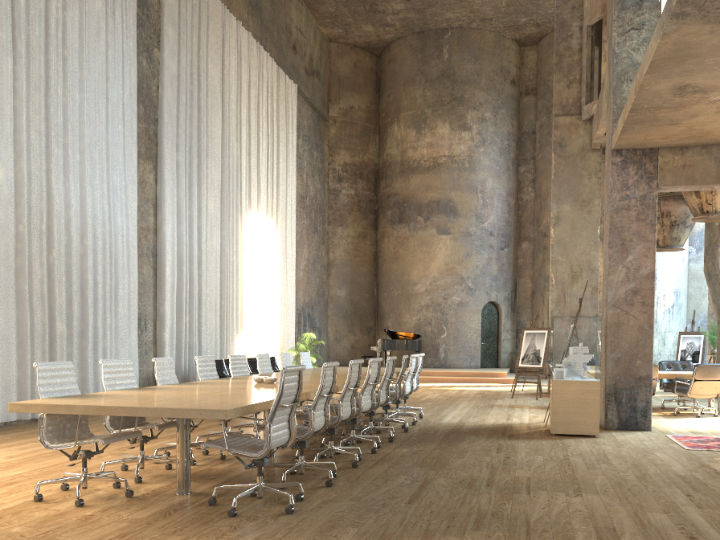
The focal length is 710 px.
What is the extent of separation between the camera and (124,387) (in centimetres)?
621

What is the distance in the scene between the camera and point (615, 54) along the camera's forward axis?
10102mm

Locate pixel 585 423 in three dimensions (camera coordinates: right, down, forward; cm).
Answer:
(288, 194, 879)

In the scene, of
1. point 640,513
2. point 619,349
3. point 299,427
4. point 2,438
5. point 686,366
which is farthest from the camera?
point 686,366

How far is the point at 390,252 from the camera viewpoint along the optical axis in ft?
82.1

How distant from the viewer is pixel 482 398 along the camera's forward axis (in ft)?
48.7

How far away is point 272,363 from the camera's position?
16769 millimetres

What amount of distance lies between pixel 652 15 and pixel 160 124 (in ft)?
28.3

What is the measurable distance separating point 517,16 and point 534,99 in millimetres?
3036

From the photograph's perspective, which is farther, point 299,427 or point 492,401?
point 492,401

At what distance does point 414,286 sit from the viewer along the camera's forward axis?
79.3ft

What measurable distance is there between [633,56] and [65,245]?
28.0ft

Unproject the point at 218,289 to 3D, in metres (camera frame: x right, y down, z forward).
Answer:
(-3.14, 0.45, 15.79)

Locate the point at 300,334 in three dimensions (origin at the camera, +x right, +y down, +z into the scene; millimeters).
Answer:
(-1854, 2003, 21830)

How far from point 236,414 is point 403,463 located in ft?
9.06

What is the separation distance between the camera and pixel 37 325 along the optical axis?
32.7 ft

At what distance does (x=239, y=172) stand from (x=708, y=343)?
13.3m

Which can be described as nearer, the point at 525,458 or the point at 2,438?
the point at 525,458

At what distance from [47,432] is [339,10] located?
20.7 meters

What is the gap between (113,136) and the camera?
12.2 m

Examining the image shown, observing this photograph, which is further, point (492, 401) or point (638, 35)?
point (492, 401)

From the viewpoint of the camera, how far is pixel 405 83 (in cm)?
2512

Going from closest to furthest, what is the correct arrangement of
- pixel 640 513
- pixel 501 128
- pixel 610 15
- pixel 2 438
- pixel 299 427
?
pixel 640 513 < pixel 299 427 < pixel 2 438 < pixel 610 15 < pixel 501 128
